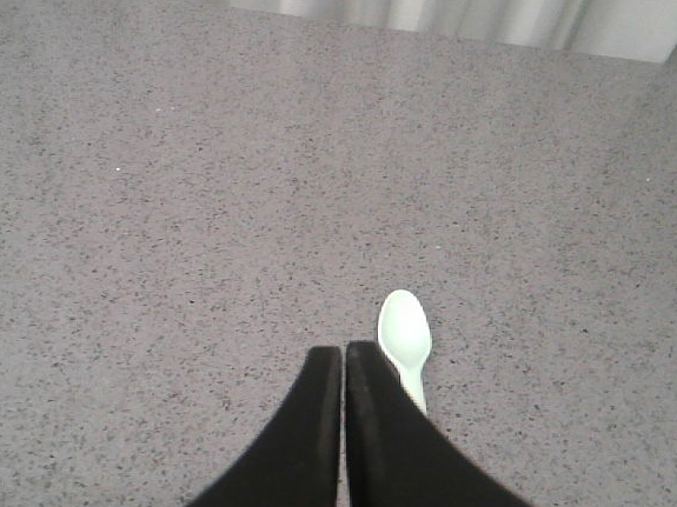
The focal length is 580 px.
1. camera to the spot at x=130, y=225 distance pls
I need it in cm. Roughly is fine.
Approximately 39 centimetres
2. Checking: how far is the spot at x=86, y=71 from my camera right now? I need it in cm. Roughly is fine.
Approximately 50 centimetres
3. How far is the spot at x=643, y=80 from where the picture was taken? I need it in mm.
Approximately 604 millimetres
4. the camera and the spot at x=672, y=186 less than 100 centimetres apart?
Yes
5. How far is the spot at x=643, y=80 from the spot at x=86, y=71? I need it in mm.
Approximately 542 millimetres
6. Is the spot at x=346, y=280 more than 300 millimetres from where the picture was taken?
Yes
